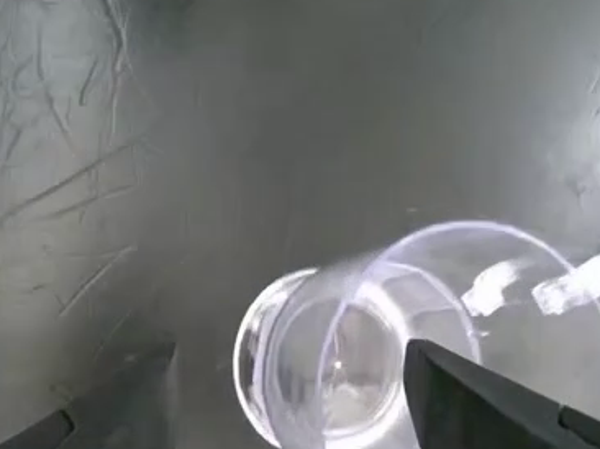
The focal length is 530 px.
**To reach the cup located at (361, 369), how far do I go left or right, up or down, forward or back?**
Right 1.0 inches, down 1.2 inches, forward 2.1 inches.

